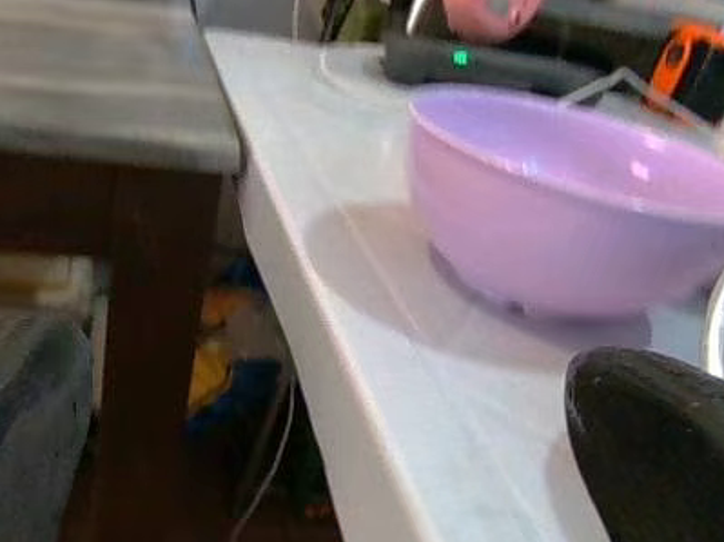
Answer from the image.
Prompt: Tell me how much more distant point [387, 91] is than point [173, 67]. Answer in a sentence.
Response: Depth difference is 3.4 in.

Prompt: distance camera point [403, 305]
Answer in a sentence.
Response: Point [403, 305] sits about 11.3 in away.

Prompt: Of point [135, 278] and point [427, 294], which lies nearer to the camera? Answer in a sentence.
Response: It's point [427, 294].

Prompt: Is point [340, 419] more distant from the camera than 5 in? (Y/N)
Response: Y.

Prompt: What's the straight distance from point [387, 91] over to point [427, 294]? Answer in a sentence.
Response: It's about 13.2 in.

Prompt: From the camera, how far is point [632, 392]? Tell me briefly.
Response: 3.6 in.

